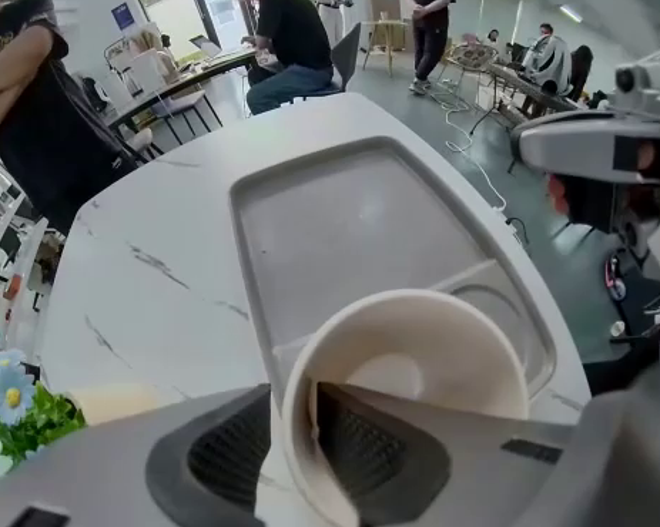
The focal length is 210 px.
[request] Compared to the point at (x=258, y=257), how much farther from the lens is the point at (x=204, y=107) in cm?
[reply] 201.8 centimetres.
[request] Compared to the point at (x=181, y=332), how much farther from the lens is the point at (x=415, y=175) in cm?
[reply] 7.1 centimetres.
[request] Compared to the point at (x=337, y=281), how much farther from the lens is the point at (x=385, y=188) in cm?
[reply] 5.0 centimetres.
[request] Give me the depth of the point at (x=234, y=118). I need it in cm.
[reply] 197.5 centimetres.
